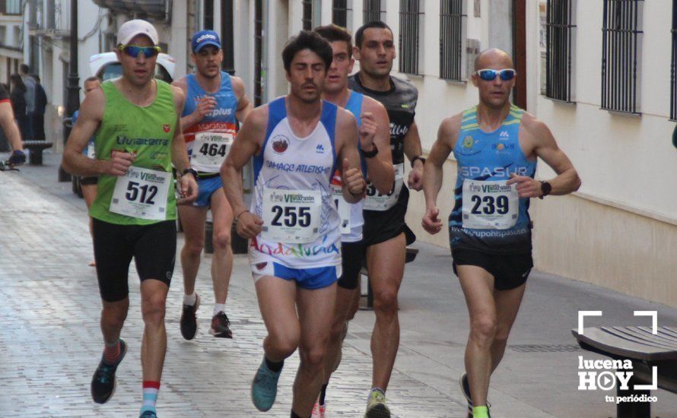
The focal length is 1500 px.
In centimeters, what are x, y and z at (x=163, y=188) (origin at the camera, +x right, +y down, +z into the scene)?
(-92, -11, 783)

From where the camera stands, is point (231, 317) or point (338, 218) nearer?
point (338, 218)

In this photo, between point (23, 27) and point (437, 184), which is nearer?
point (437, 184)

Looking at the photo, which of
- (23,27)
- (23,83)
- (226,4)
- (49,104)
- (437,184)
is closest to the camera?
(437,184)

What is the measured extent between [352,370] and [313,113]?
9.49 feet

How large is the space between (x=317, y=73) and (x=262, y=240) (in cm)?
81

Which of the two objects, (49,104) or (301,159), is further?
(49,104)

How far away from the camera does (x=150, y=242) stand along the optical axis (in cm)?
777

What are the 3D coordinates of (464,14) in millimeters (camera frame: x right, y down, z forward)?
(1551, -2394, 18422)

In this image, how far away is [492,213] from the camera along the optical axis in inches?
300

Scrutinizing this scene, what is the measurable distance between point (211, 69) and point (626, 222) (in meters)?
4.68

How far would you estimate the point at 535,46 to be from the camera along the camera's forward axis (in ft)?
53.3

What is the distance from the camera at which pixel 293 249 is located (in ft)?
22.6

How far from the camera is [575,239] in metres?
14.8

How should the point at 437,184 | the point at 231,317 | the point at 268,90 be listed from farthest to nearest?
1. the point at 268,90
2. the point at 231,317
3. the point at 437,184

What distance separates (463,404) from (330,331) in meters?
1.15

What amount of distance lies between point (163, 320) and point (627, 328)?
8.47 feet

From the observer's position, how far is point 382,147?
745cm

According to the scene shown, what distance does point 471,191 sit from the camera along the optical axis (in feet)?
25.1

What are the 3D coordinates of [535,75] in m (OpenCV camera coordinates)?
(2.14, -1.45, 16.28)

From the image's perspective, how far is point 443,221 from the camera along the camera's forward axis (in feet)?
60.1

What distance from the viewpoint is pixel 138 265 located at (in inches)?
305

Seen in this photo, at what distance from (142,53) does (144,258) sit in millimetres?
1086
